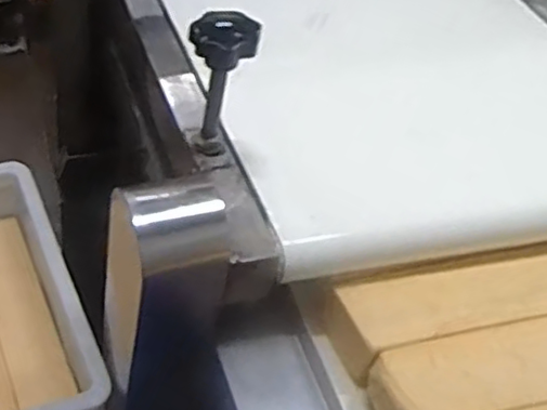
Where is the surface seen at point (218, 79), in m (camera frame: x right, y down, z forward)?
(-0.053, -0.108, 0.619)

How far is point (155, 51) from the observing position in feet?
2.584

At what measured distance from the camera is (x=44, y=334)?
833 mm

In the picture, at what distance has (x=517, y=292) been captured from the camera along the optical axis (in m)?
0.668

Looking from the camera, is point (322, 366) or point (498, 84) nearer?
point (322, 366)

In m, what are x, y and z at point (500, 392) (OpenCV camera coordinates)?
(0.170, 0.152, 0.601)

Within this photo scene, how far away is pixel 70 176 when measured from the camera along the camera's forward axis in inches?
42.38

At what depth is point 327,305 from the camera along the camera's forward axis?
659 millimetres

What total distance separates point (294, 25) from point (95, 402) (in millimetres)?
482

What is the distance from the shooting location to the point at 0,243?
0.898m

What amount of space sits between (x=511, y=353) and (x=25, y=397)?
51.8 cm

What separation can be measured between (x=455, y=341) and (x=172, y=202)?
26.6cm

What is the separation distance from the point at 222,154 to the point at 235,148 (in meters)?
0.016

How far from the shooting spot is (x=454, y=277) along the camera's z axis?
2.188 feet

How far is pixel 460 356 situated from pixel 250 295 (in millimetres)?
175

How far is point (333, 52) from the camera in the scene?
0.825 meters

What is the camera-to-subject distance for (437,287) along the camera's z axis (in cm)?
65.8

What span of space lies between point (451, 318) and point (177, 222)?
257 mm

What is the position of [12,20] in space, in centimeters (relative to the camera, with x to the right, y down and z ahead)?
(-84.8, -60.8, 215.3)
